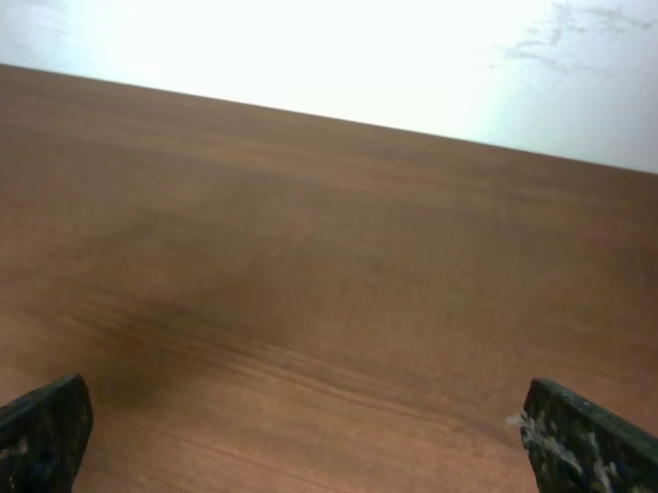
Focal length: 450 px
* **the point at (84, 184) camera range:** 55.5 centimeters
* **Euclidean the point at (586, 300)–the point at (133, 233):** 50.0 centimeters
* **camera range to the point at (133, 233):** 50.4 centimeters
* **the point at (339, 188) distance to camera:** 57.2 centimeters
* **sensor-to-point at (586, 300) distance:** 47.4 centimeters
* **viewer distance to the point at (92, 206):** 53.2 centimeters
